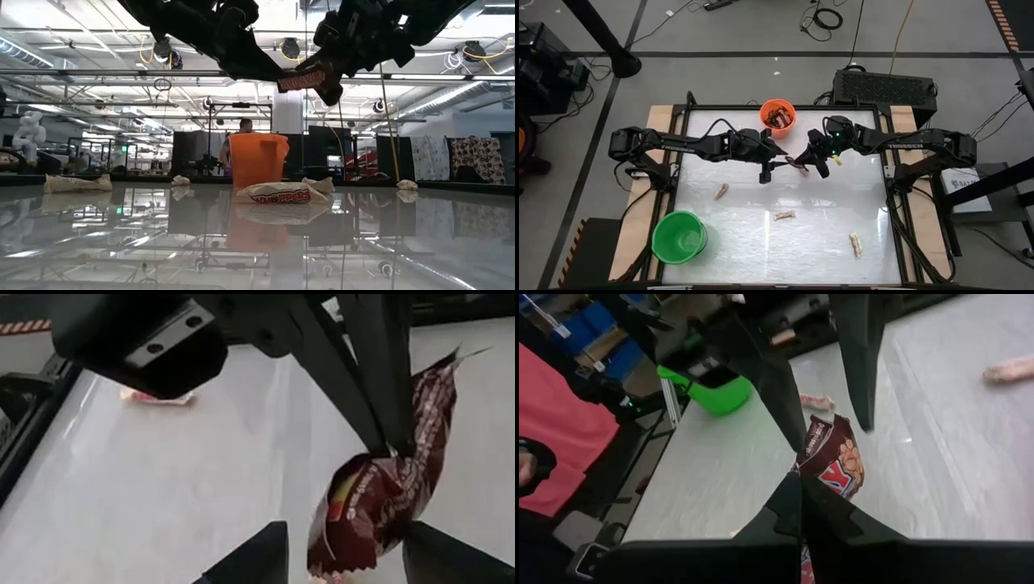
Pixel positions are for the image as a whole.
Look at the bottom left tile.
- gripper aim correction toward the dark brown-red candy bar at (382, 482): Right: 0.013 m; up: 0.007 m.
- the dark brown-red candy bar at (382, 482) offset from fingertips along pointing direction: 0.029 m.
